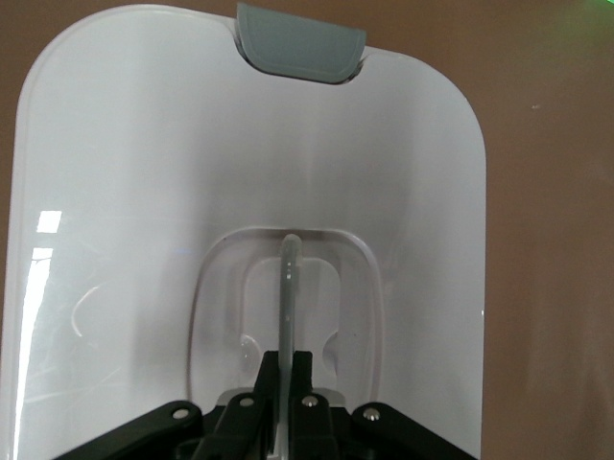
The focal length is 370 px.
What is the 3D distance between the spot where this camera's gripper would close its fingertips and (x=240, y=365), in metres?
0.039

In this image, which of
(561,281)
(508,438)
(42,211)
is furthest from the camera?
(561,281)

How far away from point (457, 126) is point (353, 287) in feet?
0.348

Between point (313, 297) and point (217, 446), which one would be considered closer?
point (217, 446)

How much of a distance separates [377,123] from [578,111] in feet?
1.307

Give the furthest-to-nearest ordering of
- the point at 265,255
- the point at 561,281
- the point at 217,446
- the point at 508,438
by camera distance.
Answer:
the point at 561,281 > the point at 508,438 > the point at 265,255 > the point at 217,446

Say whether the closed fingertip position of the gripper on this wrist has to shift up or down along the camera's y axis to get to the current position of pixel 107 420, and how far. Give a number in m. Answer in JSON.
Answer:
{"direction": "down", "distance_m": 0.023}

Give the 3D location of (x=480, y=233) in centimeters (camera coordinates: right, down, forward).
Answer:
(9.5, 0.0, 20.6)

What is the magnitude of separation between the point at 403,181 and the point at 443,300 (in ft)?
0.232

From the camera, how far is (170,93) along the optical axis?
0.177 metres

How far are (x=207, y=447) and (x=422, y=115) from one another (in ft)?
0.606

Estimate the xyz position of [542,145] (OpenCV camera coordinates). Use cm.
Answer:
(27.6, -10.6, 43.8)

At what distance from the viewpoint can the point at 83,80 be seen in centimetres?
16.3

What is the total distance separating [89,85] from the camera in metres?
0.164

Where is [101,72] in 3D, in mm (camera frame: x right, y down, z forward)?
(-93, -73, 165)

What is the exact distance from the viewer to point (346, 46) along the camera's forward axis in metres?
0.191

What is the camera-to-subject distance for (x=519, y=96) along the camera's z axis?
16.87 inches

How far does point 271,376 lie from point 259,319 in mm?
60

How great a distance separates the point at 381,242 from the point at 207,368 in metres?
0.115

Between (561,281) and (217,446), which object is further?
(561,281)

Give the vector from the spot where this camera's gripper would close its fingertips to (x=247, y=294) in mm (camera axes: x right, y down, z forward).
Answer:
(-22, -30, 32)

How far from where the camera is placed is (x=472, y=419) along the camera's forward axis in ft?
0.683

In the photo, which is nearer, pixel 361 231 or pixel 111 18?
pixel 111 18

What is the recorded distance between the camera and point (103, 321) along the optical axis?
17.1cm

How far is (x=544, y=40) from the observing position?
442mm

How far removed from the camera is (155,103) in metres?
0.176

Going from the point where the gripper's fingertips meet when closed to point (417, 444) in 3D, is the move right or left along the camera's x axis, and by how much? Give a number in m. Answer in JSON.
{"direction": "right", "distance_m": 0.038}
